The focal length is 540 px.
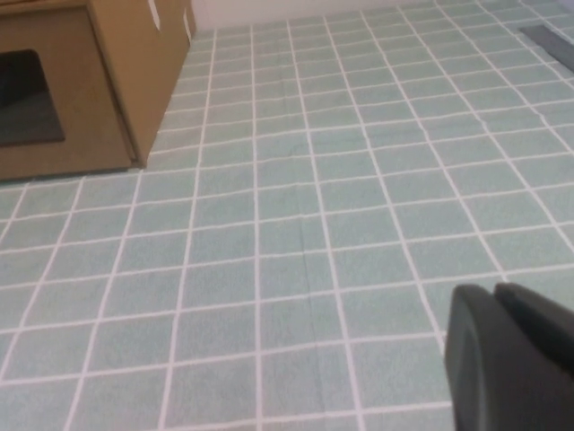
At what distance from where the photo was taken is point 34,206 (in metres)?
0.428

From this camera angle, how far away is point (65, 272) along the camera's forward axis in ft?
1.179

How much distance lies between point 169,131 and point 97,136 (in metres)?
0.084

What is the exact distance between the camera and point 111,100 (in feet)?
1.367

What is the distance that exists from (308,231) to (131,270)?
0.393 feet

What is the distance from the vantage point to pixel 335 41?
0.633m

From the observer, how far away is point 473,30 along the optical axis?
0.606 meters

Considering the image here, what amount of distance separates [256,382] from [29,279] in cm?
18.0

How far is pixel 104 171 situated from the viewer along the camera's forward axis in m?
0.456

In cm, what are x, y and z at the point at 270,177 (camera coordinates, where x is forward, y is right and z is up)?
(42.3, -0.7, 3.9)

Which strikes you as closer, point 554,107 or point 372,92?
point 554,107

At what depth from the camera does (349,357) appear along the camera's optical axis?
278 millimetres

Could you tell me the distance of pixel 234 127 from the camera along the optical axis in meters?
0.496

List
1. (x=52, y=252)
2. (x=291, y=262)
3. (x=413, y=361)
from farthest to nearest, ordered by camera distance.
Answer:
1. (x=52, y=252)
2. (x=291, y=262)
3. (x=413, y=361)

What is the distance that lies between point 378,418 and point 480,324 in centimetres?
17.7

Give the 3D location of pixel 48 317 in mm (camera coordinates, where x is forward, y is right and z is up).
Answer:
(328, -138, -54)

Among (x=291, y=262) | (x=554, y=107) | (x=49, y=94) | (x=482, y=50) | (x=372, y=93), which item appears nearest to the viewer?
(x=291, y=262)

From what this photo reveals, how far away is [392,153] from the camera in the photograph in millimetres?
429

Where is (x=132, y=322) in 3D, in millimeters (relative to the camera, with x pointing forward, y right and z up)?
(316, -85, -56)

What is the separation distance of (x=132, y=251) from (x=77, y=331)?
0.071 m

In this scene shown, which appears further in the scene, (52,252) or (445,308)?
(52,252)

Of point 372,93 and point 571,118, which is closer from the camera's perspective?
point 571,118

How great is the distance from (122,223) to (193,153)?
10.2 cm
